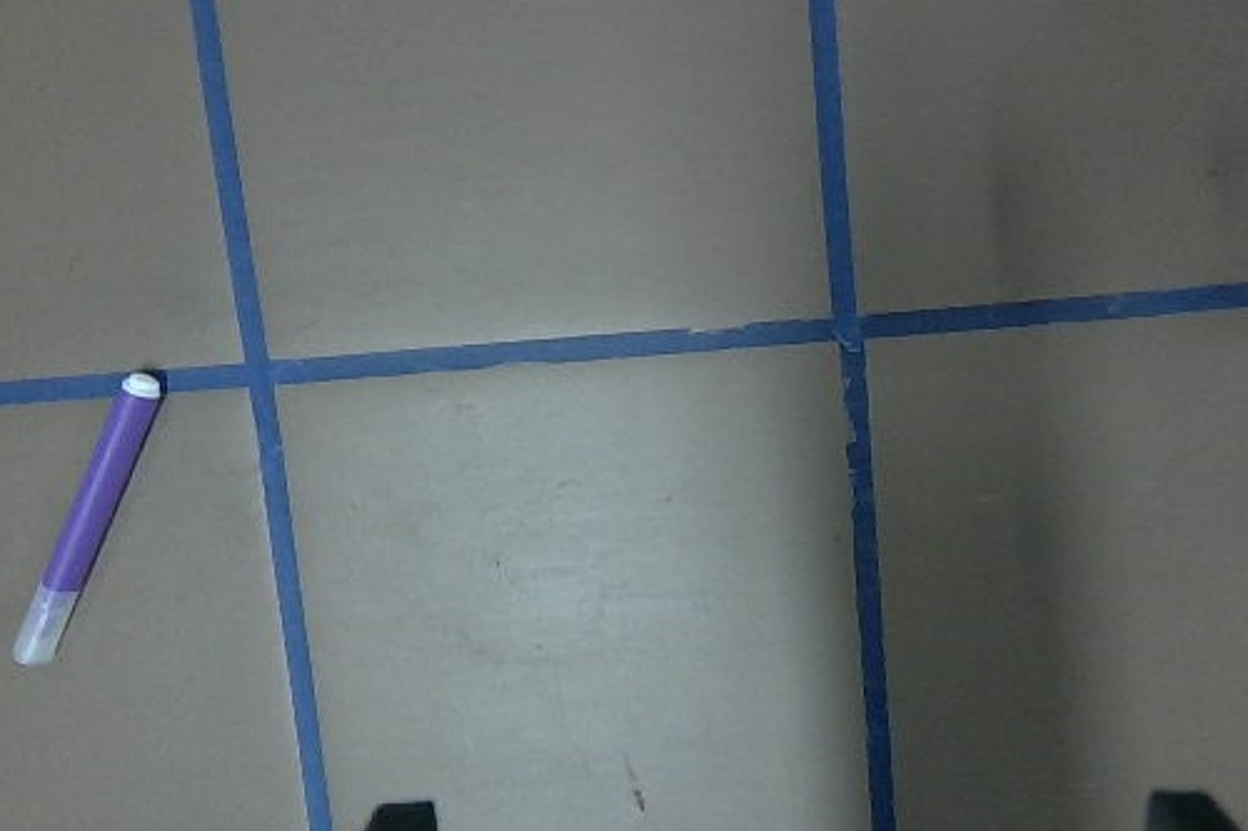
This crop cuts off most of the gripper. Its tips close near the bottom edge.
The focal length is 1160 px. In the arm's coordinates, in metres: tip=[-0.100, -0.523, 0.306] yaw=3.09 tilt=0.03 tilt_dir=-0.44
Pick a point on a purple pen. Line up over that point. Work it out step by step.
Purple pen: at (136, 403)
Where the gripper would land: (755, 469)
Error right in the image ≈ -0.247 m
Error up in the image ≈ 0.033 m
Image right, in the arm's axes = (cos(yaw), sin(yaw)) = (cos(3.09), sin(3.09)) = (-0.999, 0.052)
Image up, in the arm's axes = (-sin(yaw), cos(yaw)) = (-0.052, -0.999)
Move = error right × image right + error up × image up = -0.247 × (-0.999, 0.052) + 0.033 × (-0.052, -0.999) = (0.245, -0.046) m
Goal = tip + move = (-0.100, -0.523) + (0.245, -0.046) = (0.145, -0.569) m
Distance to move = √(0.245² + (-0.046)²) = 0.249 m
Lined up to begin with (within 0.02 m)? 0.249 ≥ 0.02, so no
